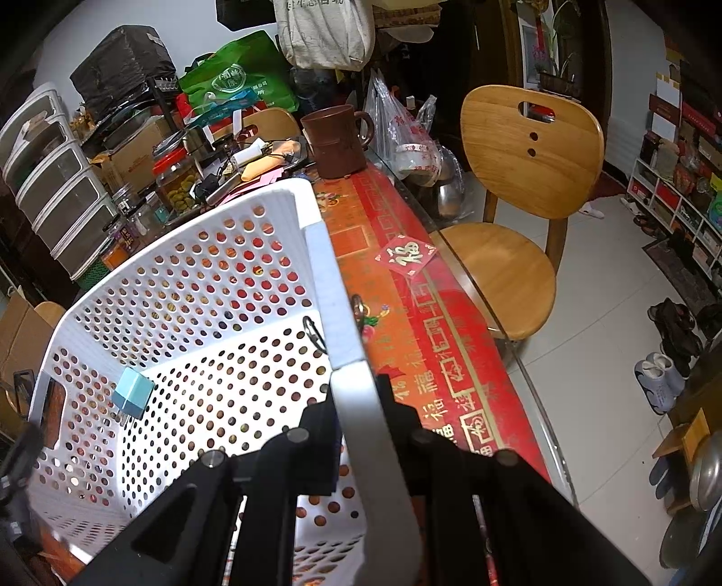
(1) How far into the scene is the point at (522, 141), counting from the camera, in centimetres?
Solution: around 54.3 cm
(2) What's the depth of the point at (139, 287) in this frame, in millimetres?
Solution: around 185 mm
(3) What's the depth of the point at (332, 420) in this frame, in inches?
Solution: around 3.4 in
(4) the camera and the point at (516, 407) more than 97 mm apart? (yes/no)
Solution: yes
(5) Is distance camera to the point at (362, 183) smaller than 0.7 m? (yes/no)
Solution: yes
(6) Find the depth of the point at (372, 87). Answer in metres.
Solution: around 0.565 m
